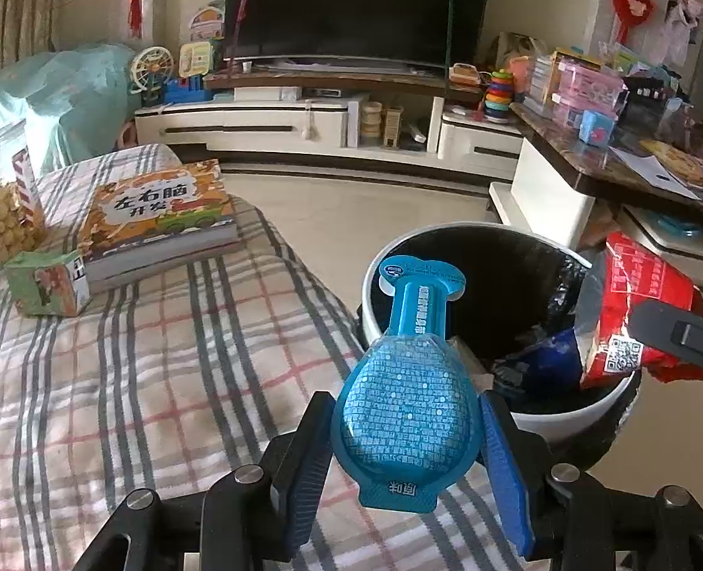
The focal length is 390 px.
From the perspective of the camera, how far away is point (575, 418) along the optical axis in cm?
17.1

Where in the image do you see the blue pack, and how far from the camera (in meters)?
[406, 406], 0.104 meters

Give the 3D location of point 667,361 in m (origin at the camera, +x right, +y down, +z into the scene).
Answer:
(0.123, 0.029, 0.112)

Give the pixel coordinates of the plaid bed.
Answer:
(59, 394)

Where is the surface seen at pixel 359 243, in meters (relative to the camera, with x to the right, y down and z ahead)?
(0.027, -0.139, 1.278)

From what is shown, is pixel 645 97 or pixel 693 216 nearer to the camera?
pixel 693 216

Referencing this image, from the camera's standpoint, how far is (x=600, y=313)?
0.455ft

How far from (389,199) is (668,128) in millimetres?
1160

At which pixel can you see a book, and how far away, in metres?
(159, 216), 0.332 metres

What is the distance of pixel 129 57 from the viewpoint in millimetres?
1522

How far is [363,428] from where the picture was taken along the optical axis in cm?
10.2

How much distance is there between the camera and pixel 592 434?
0.180 m

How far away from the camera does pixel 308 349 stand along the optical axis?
22.5 cm

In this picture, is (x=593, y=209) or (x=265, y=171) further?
(x=265, y=171)

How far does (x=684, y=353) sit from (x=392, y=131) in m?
1.669

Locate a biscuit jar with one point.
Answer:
(5,200)

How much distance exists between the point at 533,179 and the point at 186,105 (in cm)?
158.3

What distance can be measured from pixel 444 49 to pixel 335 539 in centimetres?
173.2

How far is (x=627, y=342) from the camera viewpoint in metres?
0.124

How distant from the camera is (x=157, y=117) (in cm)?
163.4

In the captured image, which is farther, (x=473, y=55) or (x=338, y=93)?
(x=338, y=93)

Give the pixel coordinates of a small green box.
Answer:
(49, 284)

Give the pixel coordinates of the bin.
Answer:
[578,419]
